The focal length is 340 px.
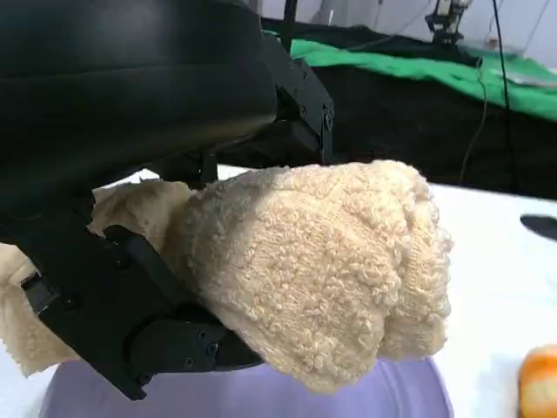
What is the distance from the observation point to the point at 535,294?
0.935 feet

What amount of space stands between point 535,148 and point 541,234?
15.04 inches

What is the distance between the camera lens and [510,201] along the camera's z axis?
435mm

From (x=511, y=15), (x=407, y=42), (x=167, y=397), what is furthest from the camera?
(x=511, y=15)

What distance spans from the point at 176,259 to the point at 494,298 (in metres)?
0.276

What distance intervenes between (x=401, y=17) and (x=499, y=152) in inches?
44.97

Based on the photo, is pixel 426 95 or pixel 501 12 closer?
pixel 426 95

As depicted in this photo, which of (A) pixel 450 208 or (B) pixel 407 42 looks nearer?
(A) pixel 450 208

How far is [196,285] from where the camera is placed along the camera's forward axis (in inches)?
3.71

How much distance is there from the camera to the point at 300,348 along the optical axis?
0.086 metres

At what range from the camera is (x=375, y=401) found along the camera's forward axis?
0.188 metres

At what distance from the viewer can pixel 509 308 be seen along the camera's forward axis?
0.268 metres

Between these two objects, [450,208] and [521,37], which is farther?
[521,37]

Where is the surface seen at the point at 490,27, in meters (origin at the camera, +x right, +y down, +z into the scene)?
(0.836, -0.741, 1.366)

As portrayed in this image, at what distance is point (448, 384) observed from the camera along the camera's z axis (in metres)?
0.207

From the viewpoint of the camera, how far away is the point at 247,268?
0.088 meters

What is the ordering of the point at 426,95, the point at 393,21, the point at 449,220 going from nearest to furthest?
the point at 449,220
the point at 426,95
the point at 393,21

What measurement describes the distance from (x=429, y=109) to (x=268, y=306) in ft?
2.291

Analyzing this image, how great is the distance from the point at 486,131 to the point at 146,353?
751 mm

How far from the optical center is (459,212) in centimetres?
39.7

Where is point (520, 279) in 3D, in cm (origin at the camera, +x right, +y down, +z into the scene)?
(21.0, 6.2, 29.9)

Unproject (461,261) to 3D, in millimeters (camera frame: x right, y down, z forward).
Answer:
(166, 48, 316)
